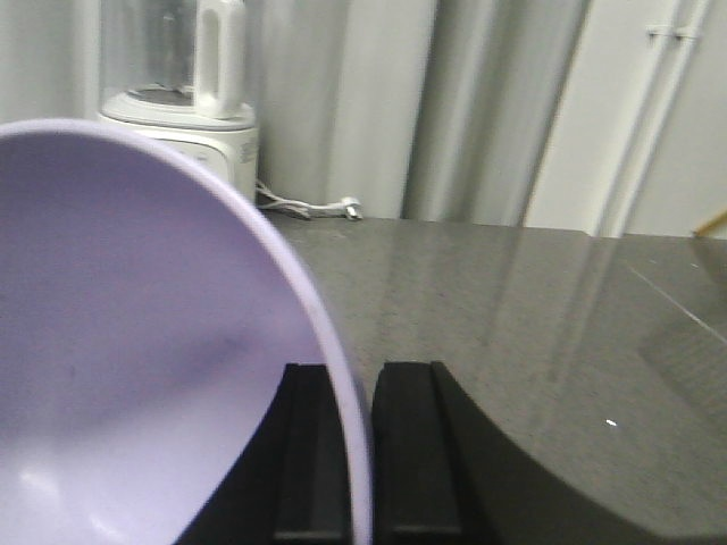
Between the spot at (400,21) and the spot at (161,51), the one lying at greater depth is the spot at (400,21).
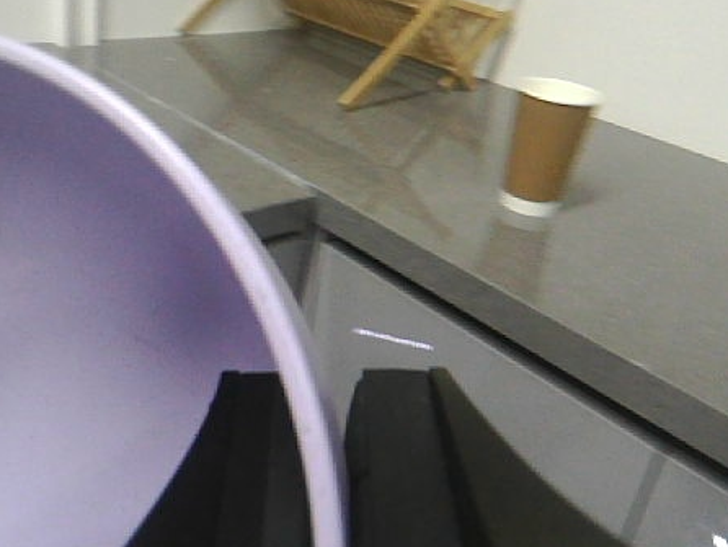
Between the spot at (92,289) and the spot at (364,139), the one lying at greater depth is the spot at (364,139).
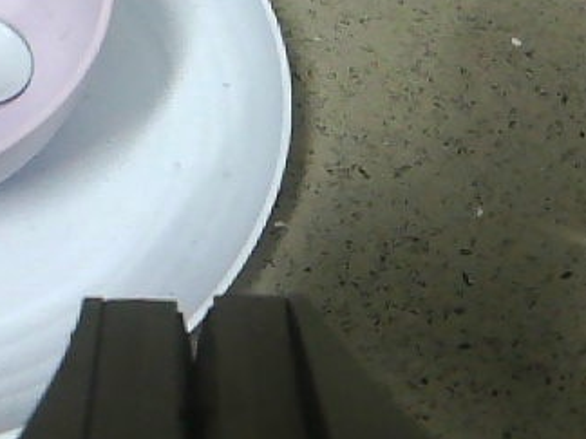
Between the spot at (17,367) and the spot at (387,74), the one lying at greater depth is the spot at (387,74).
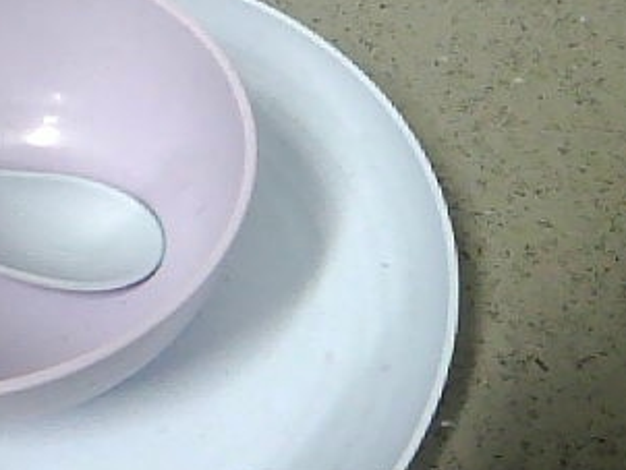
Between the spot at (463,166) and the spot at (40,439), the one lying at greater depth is the spot at (463,166).
